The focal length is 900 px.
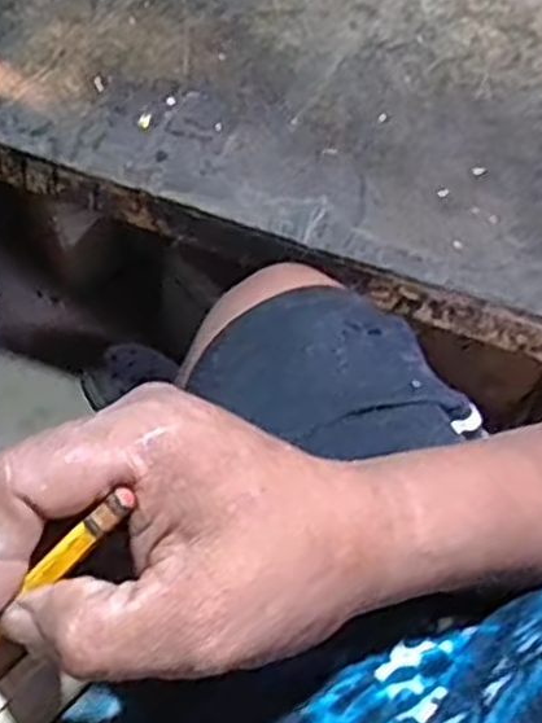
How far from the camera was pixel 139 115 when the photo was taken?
0.731m

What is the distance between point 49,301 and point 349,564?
41.03 inches

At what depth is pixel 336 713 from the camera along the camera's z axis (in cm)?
28.7

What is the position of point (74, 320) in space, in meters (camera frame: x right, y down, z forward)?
(-0.278, -0.058, 1.242)

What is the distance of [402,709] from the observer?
0.294m

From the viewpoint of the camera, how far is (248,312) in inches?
25.04

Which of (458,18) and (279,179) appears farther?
(458,18)

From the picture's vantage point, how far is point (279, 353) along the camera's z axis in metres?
0.582

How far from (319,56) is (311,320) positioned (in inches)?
12.18

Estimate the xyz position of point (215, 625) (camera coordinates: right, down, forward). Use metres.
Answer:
(-0.015, 0.068, 0.232)

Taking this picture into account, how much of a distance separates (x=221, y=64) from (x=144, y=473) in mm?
616

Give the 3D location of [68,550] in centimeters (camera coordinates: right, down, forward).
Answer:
(-5.6, 5.2, 24.2)

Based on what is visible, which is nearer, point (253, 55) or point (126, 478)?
point (126, 478)

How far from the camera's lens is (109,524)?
9.41 inches

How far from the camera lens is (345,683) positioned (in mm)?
295

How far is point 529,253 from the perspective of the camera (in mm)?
726

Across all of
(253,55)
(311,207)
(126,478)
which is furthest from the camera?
(253,55)

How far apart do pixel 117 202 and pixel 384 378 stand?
0.883ft

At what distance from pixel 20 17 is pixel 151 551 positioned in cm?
66.7

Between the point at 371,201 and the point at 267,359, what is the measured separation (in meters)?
0.204

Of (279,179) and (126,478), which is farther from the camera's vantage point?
(279,179)

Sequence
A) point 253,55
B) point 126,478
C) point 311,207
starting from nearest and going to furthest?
point 126,478, point 311,207, point 253,55

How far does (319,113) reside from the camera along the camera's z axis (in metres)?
0.764
